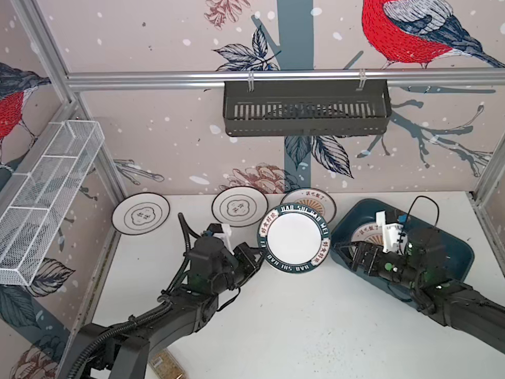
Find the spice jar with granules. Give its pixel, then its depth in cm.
(173, 378), 81.7 cm
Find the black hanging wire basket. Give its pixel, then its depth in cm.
(361, 107), 95.2 cm
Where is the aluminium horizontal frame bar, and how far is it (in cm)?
(74, 76), 93.8 cm
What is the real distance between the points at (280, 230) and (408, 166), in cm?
53.4
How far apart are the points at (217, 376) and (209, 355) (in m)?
0.050
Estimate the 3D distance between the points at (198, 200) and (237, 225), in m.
0.173
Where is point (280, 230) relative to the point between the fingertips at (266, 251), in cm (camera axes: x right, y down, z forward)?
3.4, -4.9, 2.8
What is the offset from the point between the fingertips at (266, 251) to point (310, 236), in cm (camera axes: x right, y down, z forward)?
10.6, -3.5, 2.8
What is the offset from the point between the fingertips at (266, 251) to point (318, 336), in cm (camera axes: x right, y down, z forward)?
12.7, 21.3, 3.7
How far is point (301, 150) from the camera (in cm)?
115.0
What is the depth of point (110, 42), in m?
0.895
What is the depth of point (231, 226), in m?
1.143
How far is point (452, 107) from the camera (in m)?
1.038
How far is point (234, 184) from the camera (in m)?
1.230
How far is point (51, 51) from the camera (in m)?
0.871
